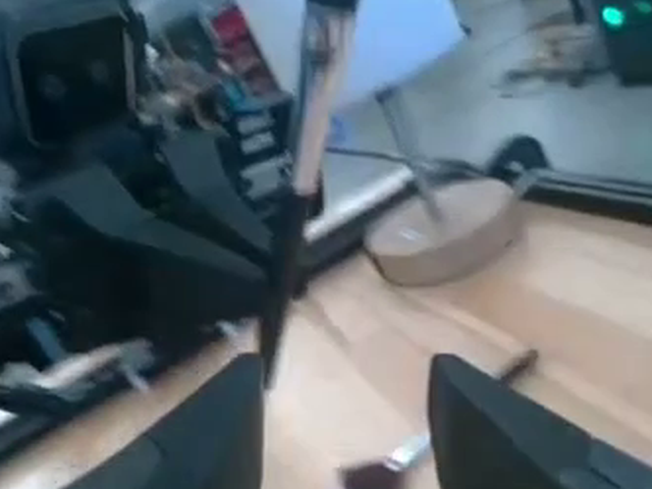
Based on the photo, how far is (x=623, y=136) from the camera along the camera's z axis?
2.886m

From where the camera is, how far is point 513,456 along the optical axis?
0.244 feet

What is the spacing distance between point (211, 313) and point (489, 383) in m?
0.121

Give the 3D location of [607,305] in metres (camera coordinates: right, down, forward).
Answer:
(0.187, 0.041, 0.434)

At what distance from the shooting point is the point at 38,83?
0.719ft

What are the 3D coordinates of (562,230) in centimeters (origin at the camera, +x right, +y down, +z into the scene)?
(20.0, -1.1, 55.6)

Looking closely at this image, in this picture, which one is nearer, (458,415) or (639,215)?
(458,415)

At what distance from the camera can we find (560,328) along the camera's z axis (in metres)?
0.434

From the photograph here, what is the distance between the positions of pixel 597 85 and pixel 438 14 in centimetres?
351.5

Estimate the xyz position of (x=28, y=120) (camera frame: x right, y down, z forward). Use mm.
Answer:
(-105, -44, 222)

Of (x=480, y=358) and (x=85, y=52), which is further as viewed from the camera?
(x=480, y=358)

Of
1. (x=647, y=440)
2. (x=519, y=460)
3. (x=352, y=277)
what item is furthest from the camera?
(x=352, y=277)

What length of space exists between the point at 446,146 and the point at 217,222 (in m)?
3.705

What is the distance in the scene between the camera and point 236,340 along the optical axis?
25.63 inches

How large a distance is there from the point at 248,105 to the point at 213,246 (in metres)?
0.097

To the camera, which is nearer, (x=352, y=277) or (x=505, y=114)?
(x=352, y=277)

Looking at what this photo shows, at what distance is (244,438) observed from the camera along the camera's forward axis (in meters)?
0.079

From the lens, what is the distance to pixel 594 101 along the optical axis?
3467 millimetres

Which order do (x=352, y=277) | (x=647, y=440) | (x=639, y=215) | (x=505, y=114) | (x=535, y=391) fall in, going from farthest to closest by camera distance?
(x=505, y=114), (x=352, y=277), (x=639, y=215), (x=535, y=391), (x=647, y=440)

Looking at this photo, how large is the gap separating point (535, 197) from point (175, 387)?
39.2 centimetres

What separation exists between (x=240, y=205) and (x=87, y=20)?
0.283 ft

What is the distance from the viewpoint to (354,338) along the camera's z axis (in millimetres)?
548

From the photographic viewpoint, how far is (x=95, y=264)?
0.203 meters
